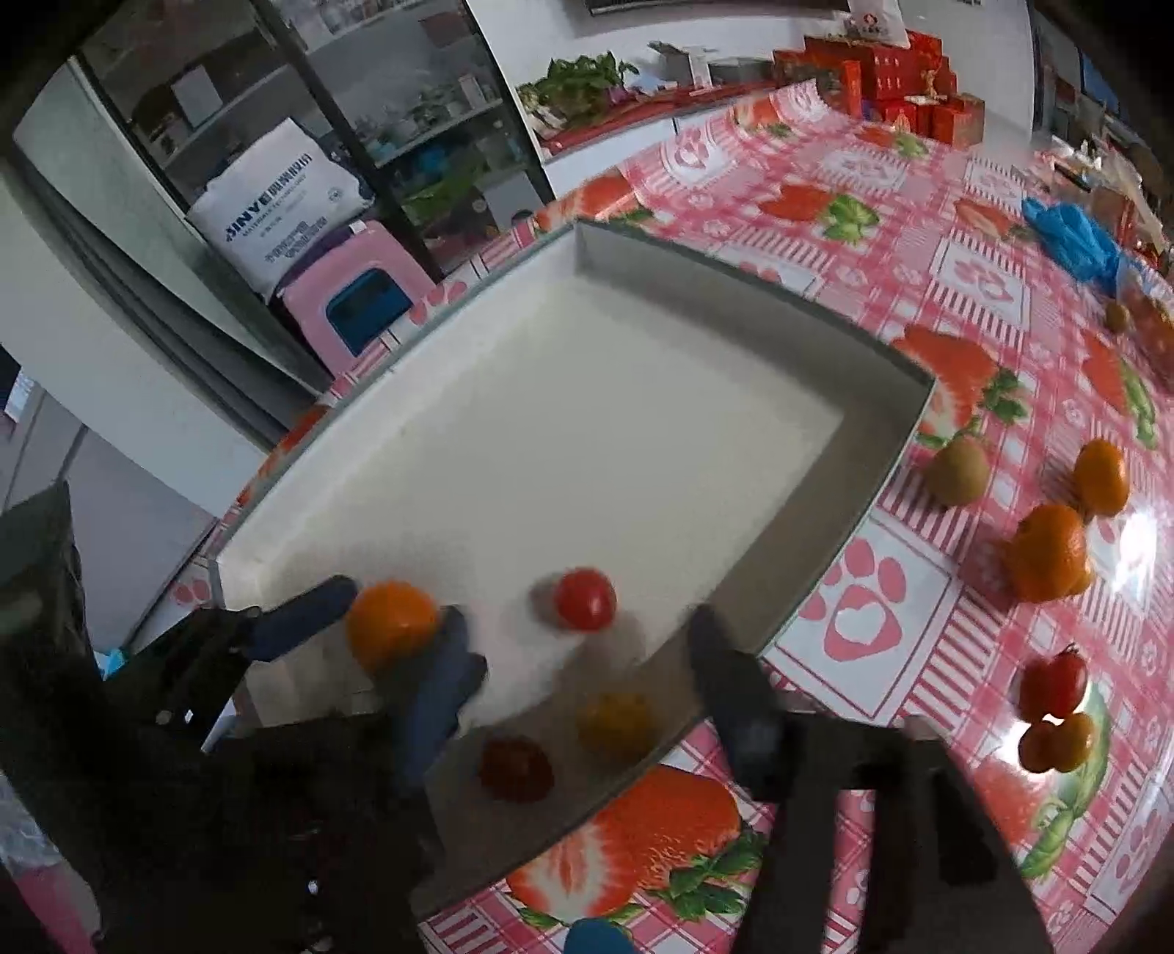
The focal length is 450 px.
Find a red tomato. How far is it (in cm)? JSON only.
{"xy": [585, 599], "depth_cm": 14.5}
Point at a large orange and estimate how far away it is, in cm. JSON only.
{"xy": [391, 622], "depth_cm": 13.8}
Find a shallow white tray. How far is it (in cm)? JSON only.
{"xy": [737, 280], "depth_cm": 17.6}
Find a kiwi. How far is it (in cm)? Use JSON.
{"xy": [956, 468], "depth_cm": 12.1}
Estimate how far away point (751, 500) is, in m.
0.160
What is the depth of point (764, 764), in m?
0.067
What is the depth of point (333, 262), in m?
0.761
